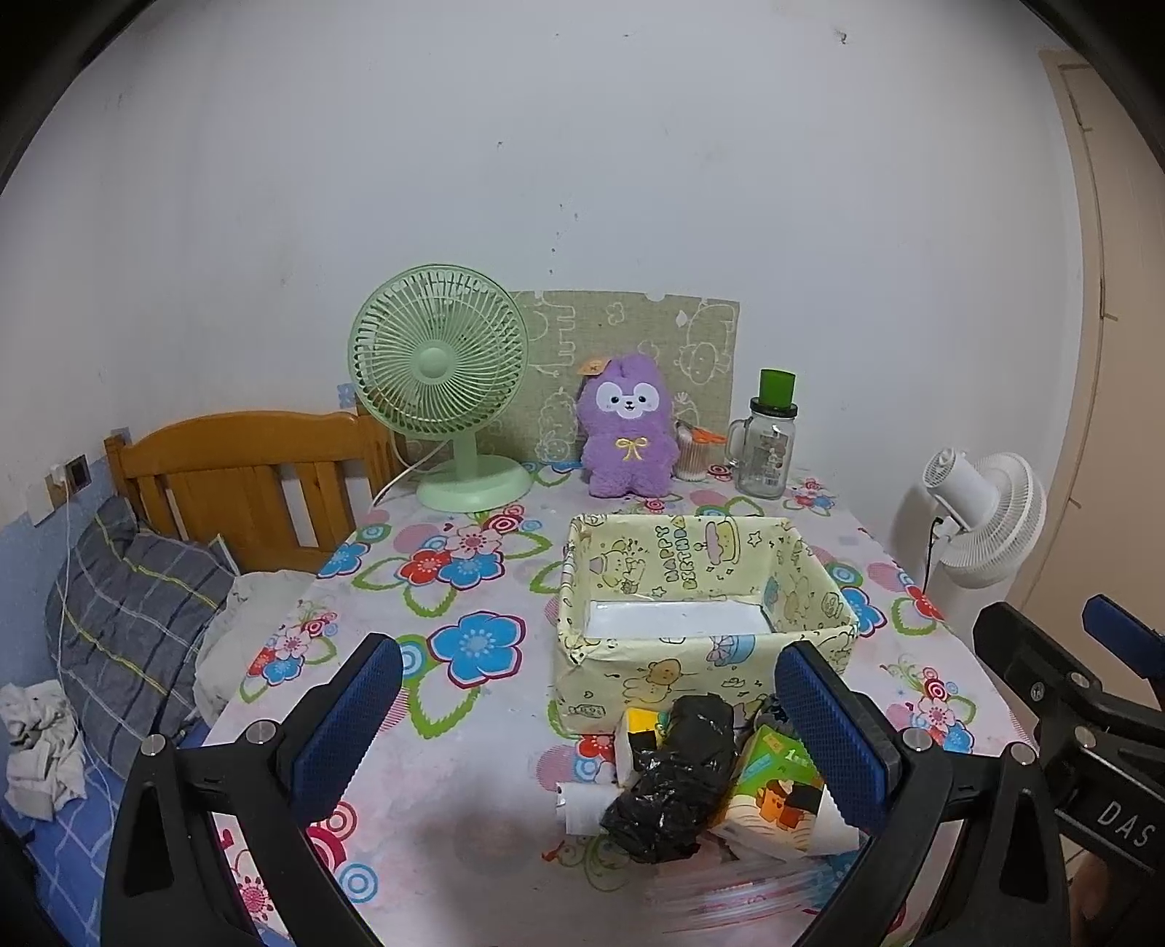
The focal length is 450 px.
After a pan to centre the green tissue pack that goes twice as far as needed, on which side of centre does the green tissue pack end up, right or left?

left

Which side of the image has the green lid in it, right or left?

right

In 'from the camera, the green desk fan is on the ___ of the purple plush toy', which option is incorrect, right or left?

right

Which way should the wrist shift in the image, left or right, to go from hovering above the green tissue pack to hovering above the green desk fan?

left

